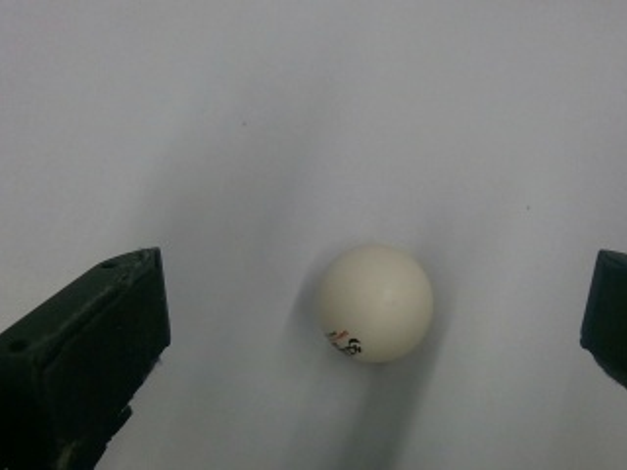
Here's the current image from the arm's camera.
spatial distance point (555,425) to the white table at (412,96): 14cm.
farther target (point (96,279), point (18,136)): Point (18,136).
